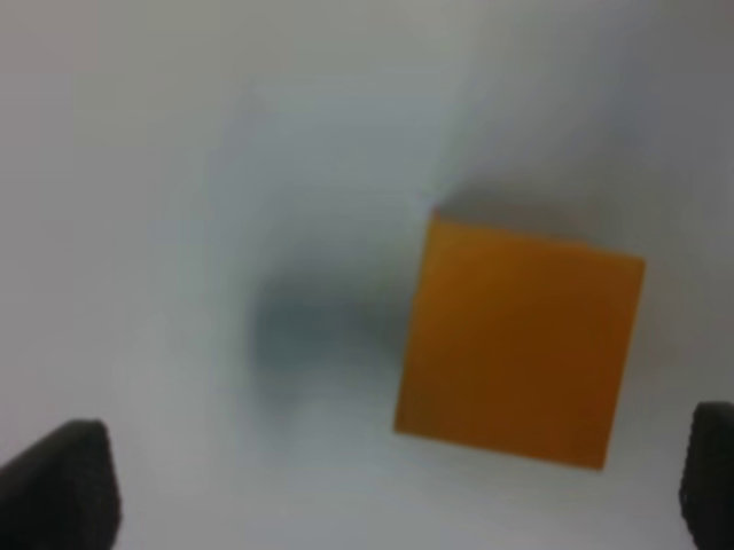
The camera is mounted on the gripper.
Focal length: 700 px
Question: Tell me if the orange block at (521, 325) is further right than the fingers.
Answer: yes

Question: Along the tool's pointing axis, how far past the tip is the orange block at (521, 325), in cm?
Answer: The remaining forward travel before the fingers are even with the orange block at (521, 325) is 2 cm.

